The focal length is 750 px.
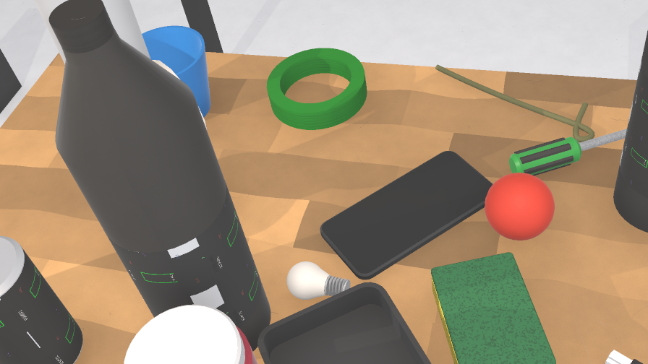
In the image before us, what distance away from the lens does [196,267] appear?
507mm

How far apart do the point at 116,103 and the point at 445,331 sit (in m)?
0.310

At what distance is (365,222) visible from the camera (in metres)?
0.668

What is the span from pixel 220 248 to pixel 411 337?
0.526 feet

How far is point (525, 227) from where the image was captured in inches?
23.85

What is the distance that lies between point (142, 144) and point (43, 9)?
15.1 centimetres

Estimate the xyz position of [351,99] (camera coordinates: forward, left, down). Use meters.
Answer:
(0.759, -0.027, -0.084)

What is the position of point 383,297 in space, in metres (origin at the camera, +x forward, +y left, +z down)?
(0.589, -0.047, 0.090)

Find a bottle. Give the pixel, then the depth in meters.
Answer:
[152, 173], 0.438 meters

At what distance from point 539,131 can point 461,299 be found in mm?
227

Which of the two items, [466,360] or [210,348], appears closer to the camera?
[210,348]

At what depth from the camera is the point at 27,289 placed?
1.805 feet

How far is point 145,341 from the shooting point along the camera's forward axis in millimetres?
489

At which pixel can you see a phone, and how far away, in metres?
(406, 214), 0.666 metres

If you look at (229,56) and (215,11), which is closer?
(229,56)

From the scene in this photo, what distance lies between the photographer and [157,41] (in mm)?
802

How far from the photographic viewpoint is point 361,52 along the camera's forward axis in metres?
2.181

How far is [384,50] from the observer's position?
2.170 meters

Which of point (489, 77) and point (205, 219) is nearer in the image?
point (205, 219)

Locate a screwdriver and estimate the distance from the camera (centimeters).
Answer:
[556, 153], 67.1 centimeters
